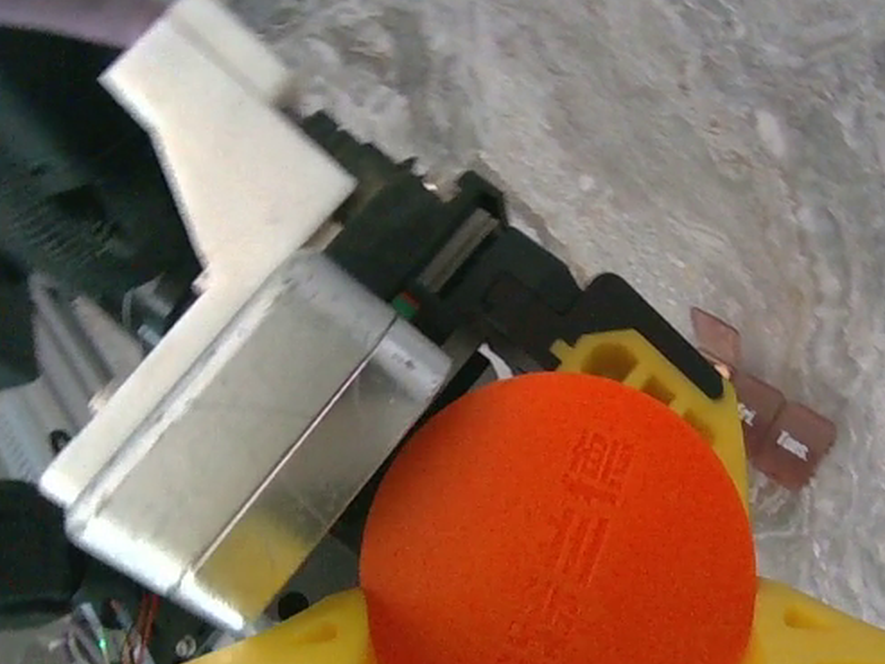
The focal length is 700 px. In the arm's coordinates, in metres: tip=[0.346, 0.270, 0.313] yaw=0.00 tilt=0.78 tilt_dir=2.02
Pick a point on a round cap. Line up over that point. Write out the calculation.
Round cap: at (557, 544)
Where the gripper would land: (557, 630)
Gap right in the picture ≈ 0.004 m
Gap up in the picture ≈ 0.011 m
Picture right, in the arm's axes = (cos(yaw), sin(yaw)) = (cos(0.00), sin(0.00)) = (1.000, 0.000)
Picture up, in the arm's axes = (-sin(yaw), cos(yaw)) = (0.000, 1.000)
Move = gap right * picture right + gap up * picture up = 0.004 * (1.000, 0.000) + 0.011 * (0.000, 1.000) = (0.004, 0.011) m
New position = tip + move = (0.346, 0.270) + (0.004, 0.011) = (0.350, 0.281) m
Length of the move = sqrt(0.004^2 + 0.011^2) = 0.012 m
Already lined up (within 0.02 m)? 0.012 < 0.02, so yes
